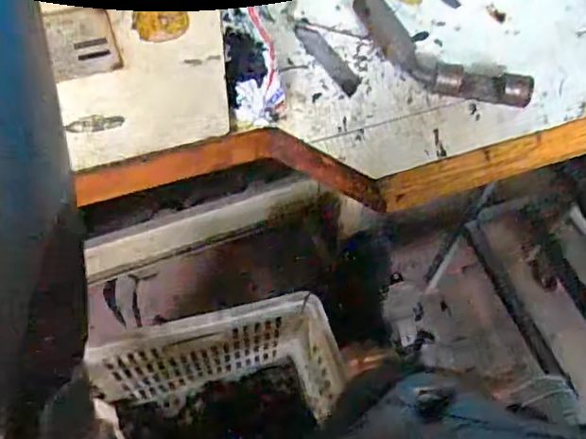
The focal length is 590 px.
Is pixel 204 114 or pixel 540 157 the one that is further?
pixel 540 157

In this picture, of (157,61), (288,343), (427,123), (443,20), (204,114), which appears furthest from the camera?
(288,343)

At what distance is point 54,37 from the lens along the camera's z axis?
314mm

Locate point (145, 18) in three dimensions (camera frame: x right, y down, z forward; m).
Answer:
(-0.083, -0.112, 0.327)

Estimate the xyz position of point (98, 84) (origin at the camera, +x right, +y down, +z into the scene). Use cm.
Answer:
(-11.9, -8.2, 35.7)

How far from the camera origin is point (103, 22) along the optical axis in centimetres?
32.0

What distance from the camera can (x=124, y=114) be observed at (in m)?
0.382

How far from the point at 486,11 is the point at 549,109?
11.5cm

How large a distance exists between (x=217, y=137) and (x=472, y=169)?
0.636ft

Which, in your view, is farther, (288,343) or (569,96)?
(288,343)

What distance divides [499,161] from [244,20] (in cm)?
22.5

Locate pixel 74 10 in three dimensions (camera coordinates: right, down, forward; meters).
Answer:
(-0.115, -0.110, 0.308)

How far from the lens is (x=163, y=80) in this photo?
370 mm

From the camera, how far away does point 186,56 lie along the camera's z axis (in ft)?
1.176

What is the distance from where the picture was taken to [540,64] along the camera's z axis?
0.482m

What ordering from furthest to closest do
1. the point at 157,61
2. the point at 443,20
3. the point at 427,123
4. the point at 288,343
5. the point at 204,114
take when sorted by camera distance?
1. the point at 288,343
2. the point at 443,20
3. the point at 427,123
4. the point at 204,114
5. the point at 157,61

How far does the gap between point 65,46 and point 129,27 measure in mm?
36

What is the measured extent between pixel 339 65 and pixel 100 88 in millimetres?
201

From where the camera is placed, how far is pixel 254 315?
81.0cm

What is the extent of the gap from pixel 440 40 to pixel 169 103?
0.809 ft

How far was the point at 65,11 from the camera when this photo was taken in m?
0.307

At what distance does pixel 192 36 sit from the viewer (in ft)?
1.150
